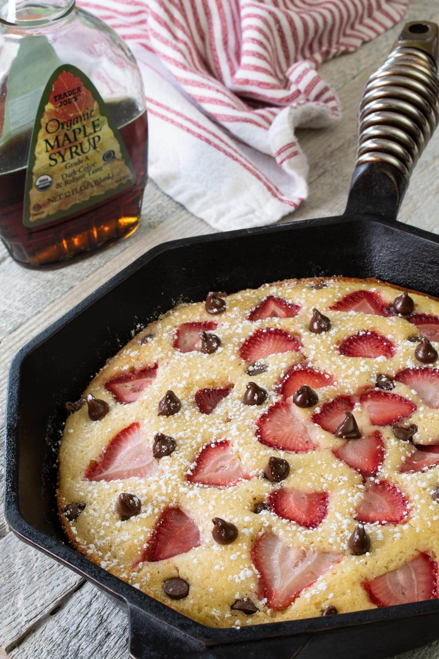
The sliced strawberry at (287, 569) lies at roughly 0.465 m from the camera.
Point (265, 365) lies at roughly 0.541 m from the camera.
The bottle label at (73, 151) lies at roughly 0.614 m from the camera.
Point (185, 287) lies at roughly 0.587 m from the camera.
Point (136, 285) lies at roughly 0.562 m from the camera.
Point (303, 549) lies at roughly 0.466 m from the camera.
